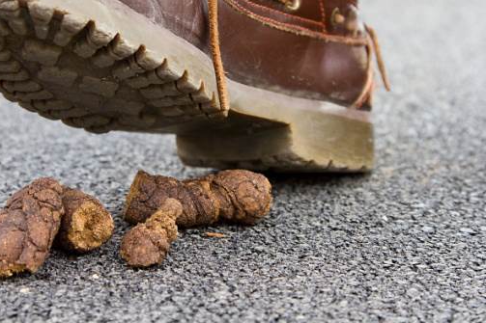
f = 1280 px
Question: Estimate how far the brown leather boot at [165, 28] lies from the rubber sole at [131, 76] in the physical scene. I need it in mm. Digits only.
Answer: 44

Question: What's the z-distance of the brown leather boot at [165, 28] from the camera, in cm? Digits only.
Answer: 72.0

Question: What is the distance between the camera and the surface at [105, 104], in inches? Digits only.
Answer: 28.6

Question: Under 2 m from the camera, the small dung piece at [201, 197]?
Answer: Yes.

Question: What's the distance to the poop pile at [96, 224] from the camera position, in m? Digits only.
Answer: 0.690

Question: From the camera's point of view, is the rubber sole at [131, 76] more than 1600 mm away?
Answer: No.

